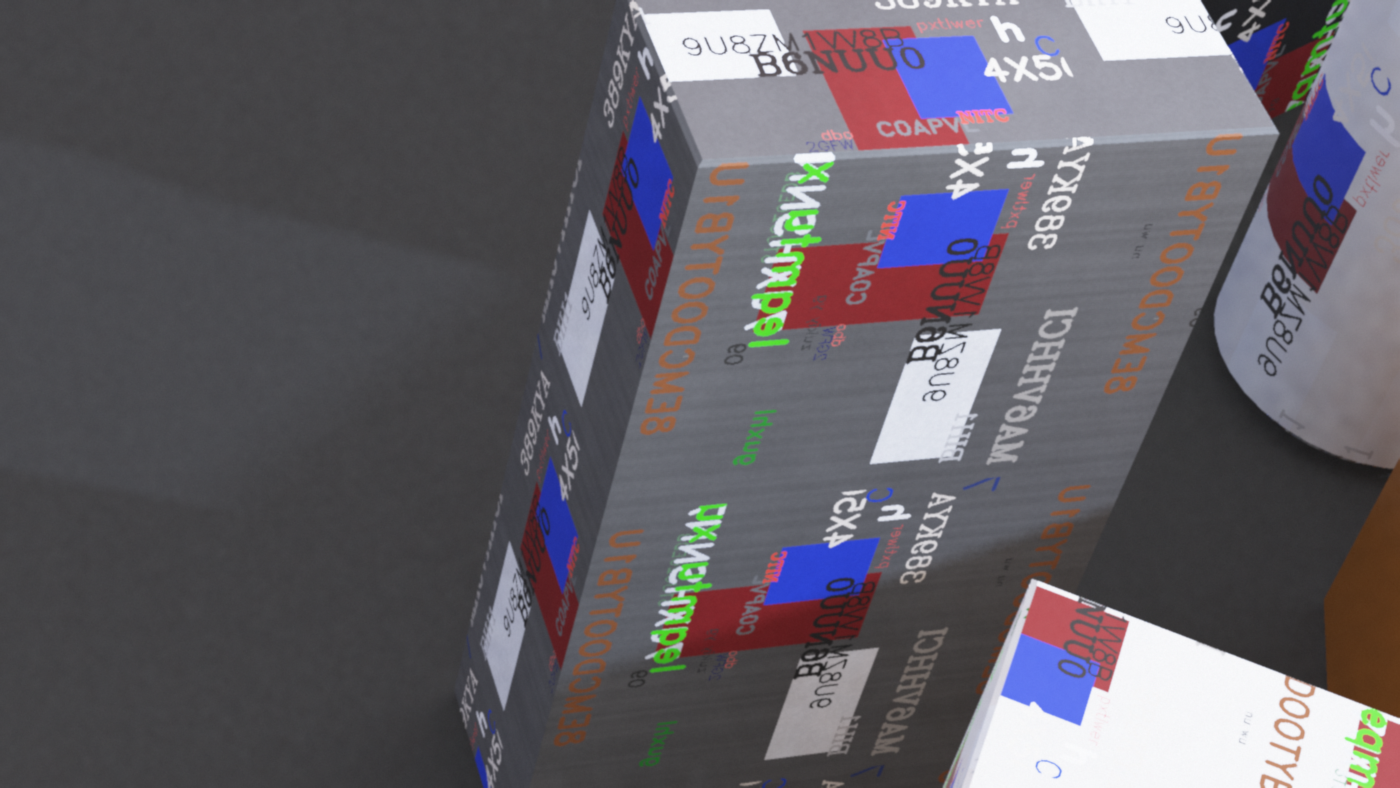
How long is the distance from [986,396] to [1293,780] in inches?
4.89

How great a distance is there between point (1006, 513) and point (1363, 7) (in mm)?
159

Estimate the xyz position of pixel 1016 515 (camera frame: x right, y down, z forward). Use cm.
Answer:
(5.3, 2.0, 52.5)

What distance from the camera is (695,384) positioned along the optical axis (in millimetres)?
475

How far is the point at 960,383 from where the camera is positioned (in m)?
0.49

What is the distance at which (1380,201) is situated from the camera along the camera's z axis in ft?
2.06

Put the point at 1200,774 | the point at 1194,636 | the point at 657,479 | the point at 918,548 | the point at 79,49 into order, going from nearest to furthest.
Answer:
the point at 1200,774 < the point at 657,479 < the point at 918,548 < the point at 1194,636 < the point at 79,49

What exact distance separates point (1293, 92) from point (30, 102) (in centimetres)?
29.5

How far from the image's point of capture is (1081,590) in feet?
2.08

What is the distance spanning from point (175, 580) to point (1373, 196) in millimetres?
247

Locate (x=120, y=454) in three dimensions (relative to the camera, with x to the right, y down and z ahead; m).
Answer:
(-0.112, 0.012, 0.608)

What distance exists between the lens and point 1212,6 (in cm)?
68.8

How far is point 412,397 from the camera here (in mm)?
634

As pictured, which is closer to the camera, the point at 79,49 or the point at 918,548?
the point at 918,548

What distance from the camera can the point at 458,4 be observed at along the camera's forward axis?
72.2 centimetres

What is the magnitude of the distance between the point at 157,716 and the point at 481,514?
0.266 feet

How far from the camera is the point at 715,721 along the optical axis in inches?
21.43

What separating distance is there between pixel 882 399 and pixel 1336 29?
292 millimetres

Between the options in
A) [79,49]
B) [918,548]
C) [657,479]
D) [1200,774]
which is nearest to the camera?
[1200,774]

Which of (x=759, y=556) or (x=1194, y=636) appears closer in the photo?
(x=759, y=556)

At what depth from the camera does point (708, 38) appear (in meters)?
0.46

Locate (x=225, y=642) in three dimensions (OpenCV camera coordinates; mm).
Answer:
(-88, 46, 582)
